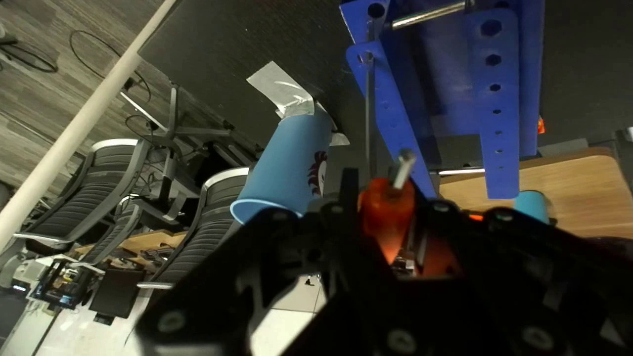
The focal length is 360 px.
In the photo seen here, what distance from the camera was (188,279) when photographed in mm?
90

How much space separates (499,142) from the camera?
242 mm

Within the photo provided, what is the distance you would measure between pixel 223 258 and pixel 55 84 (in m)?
2.879

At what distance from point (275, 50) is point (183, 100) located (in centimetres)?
193.8

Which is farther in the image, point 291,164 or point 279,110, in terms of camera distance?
point 279,110

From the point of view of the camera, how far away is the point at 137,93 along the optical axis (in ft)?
7.173

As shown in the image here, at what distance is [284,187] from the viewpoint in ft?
1.078

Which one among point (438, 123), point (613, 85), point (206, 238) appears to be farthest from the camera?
point (206, 238)

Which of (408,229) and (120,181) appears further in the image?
(120,181)

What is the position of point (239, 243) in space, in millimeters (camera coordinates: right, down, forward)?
(-23, 18, 105)

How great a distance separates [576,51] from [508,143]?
0.100 meters

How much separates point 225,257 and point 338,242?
3.1 cm

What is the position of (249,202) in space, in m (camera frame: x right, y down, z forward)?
(-0.067, 0.022, 0.357)

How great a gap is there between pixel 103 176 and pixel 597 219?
1992 mm

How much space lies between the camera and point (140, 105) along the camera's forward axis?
2.235 m

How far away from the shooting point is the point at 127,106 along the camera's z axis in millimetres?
2326

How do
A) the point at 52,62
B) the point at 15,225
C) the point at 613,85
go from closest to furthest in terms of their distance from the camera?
the point at 613,85, the point at 15,225, the point at 52,62

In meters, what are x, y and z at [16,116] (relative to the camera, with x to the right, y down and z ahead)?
(-2.406, -0.507, 2.902)

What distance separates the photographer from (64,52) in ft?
6.724

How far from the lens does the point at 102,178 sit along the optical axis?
5.963 ft

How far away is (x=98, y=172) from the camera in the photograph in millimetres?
1872

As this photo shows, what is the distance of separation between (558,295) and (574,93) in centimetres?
25.9

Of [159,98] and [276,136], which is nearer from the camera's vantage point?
[276,136]
